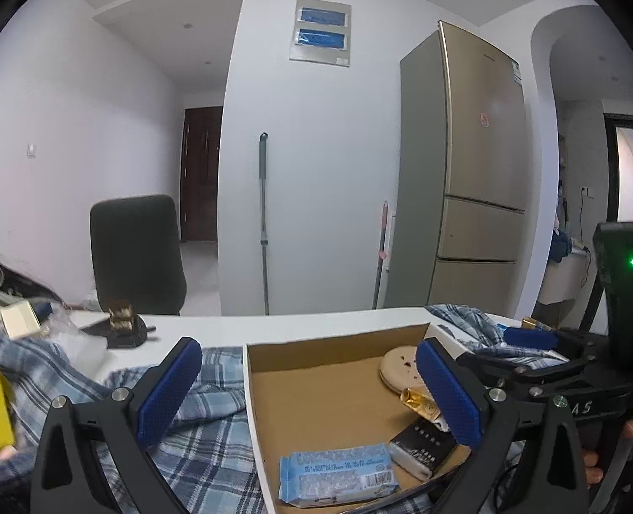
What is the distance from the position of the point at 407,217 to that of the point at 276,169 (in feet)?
2.274

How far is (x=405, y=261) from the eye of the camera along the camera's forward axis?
4.095 ft

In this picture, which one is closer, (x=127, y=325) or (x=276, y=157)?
(x=127, y=325)

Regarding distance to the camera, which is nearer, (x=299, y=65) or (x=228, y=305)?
(x=299, y=65)

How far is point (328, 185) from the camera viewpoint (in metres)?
1.295

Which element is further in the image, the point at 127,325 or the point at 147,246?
the point at 147,246

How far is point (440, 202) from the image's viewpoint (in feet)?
3.053

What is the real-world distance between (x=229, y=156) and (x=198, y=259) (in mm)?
2284

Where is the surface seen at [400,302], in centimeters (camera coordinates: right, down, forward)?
(43.9, 23.4, 128.2)

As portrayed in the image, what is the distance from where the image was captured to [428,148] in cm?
98.2

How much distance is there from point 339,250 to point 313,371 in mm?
1143

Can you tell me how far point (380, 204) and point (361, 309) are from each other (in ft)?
2.015

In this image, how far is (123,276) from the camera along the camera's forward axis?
0.758 meters

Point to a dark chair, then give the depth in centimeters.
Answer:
[138,254], 77.4 centimeters

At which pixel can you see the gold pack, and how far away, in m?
[421, 403], 0.177 m

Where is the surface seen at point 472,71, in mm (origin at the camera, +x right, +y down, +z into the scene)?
(667, -792, 729)

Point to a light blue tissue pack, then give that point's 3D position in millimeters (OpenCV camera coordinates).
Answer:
(337, 475), at (15, 145, 126)

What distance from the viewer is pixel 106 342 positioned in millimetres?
234

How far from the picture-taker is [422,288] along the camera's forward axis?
106.6 centimetres

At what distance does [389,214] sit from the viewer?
137.4 centimetres
